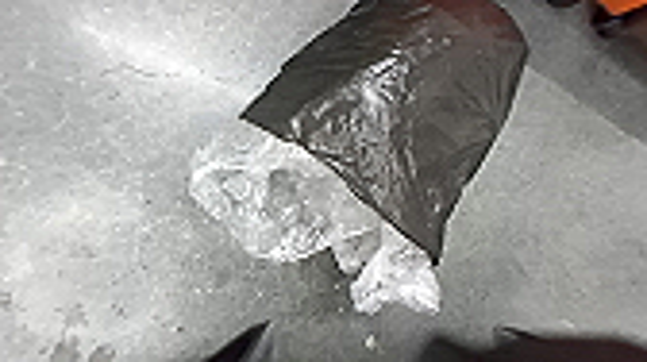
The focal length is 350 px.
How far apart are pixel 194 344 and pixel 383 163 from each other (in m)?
0.35

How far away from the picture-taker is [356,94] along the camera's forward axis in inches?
12.94

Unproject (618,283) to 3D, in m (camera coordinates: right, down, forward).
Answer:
(0.734, 0.256, 0.869)

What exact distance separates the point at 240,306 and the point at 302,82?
0.32 m

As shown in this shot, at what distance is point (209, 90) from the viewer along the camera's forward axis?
48.3 centimetres

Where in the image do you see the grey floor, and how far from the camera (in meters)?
[98, 213], 0.428 meters

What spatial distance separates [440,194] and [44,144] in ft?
1.51

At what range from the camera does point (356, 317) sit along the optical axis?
55.6 cm

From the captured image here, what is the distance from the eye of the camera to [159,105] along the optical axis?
0.46m

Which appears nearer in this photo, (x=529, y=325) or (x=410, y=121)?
(x=410, y=121)

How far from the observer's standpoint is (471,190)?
2.199 feet

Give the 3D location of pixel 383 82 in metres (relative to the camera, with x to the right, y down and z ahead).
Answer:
(0.057, -0.094, 0.336)

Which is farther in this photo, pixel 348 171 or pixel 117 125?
pixel 117 125

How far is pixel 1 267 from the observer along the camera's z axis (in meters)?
0.39

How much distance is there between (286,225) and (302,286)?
180 millimetres

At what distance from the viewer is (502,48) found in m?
0.41

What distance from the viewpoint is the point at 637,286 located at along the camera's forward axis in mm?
904

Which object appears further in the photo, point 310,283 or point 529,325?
point 529,325
